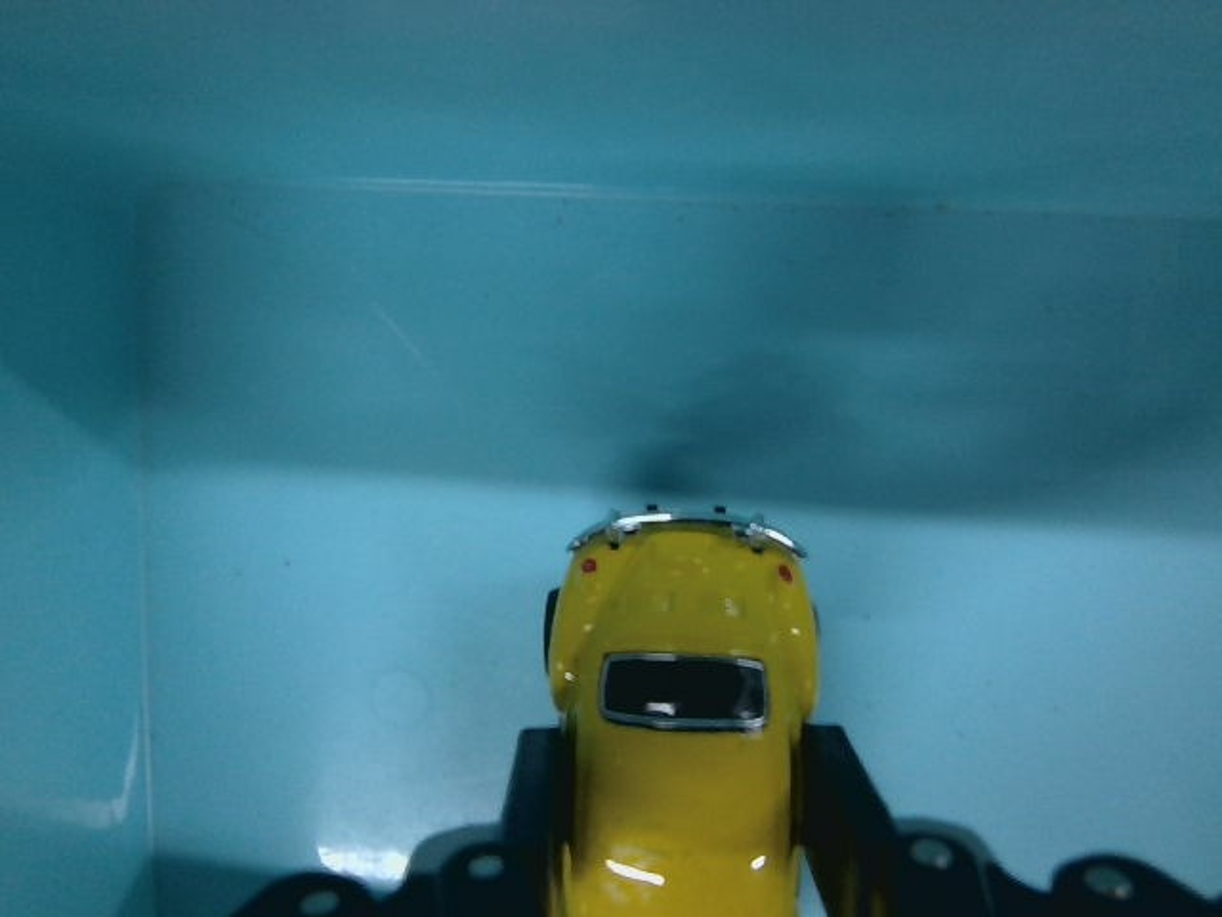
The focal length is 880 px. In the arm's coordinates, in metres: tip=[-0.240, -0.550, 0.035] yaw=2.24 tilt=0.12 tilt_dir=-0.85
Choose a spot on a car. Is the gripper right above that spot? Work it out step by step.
Car: pixel (684, 707)
Where the gripper would land: (682, 784)
Offset right in the image ≈ 0.002 m
Offset up in the image ≈ 0.023 m
Image right, in the arm's axes = (cos(yaw), sin(yaw)) = (cos(2.24), sin(2.24)) = (-0.620, 0.784)
Image up, in the arm's axes = (-sin(yaw), cos(yaw)) = (-0.784, -0.620)
Move = offset right × image right + offset up × image up = 0.002 × (-0.620, 0.784) + 0.023 × (-0.784, -0.620) = (-0.019, -0.013) m
Target = tip + move = (-0.240, -0.550) + (-0.019, -0.013) = (-0.259, -0.563) m
Length of the move = √((-0.019)² + (-0.013)²) = 0.023 m
Lined up (within 0.02 m)? 0.023 ≥ 0.02, so no
